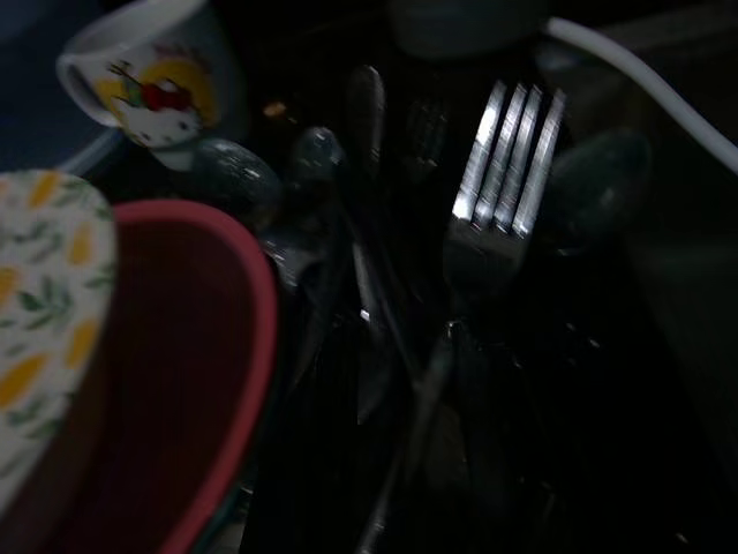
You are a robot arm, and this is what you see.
What's the additional depth of the spot at (467, 92) compared with the fork located at (498, 191)?
a) 31 millimeters b) 148 millimeters c) 68 millimeters d) 324 millimeters
-> b
Determine whether the spot at (285, 372) is positioned at a distance of less than 300 millimeters from the camera.
a) No b) Yes
-> b
How much farther into the scene does the spot at (232, 128) lie than the spot at (501, 233)?
a) 386 millimeters b) 595 millimeters c) 162 millimeters d) 250 millimeters
-> c
Between the spot at (318, 214) and the spot at (462, 425), which is further from where the shot was taken?
a) the spot at (318, 214) b) the spot at (462, 425)
-> a
Distance of the spot at (451, 28) from camera < 200 millimeters?
a) No b) Yes
-> a
